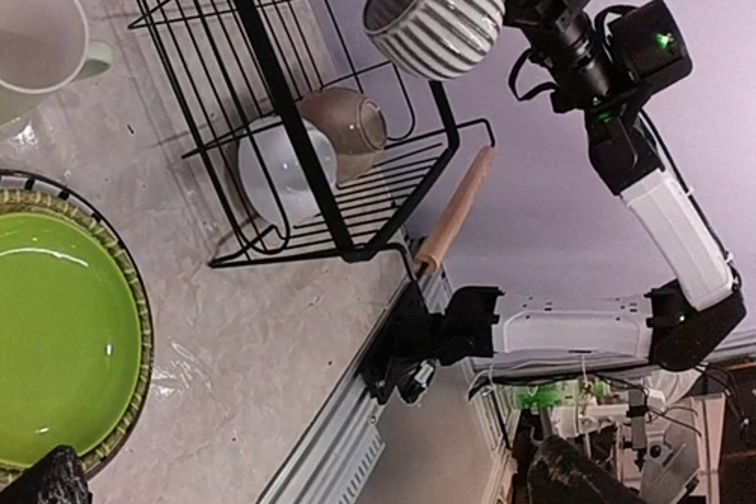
Q: in the tool frame, how should the end effector translate to align with the striped cup at (435,3) in inches? A rough figure will do. Format: JSON Count right and down as positive.
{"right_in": 3, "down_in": -3}
does the gripper need to shift right to line up with the lime-green plate at (29,325)
Format: JSON
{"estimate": false}
If the gripper were to line up with the pale green mug at (15,41), would it shift left or right? Format: JSON
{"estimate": "left"}
in my own camera frame should I move up or down so I'm pointing straight at the pale green mug at (15,41)
Format: JSON
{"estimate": "up"}
